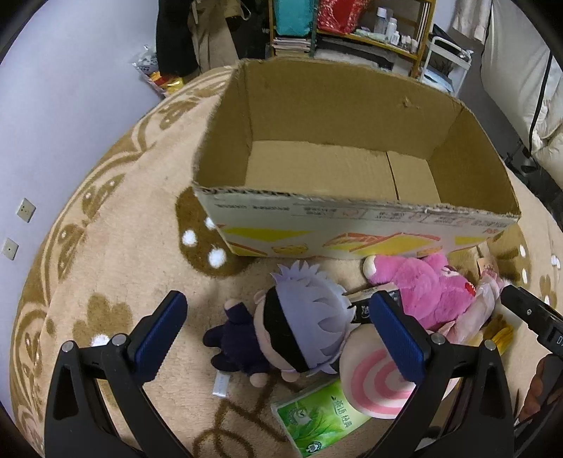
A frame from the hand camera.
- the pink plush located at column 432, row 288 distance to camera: 13.8 centimetres
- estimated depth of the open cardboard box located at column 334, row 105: 19.0 centimetres
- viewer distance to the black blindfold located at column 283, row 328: 12.8 centimetres
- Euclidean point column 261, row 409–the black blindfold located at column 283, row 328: 9.2 centimetres
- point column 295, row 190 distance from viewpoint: 21.9 centimetres
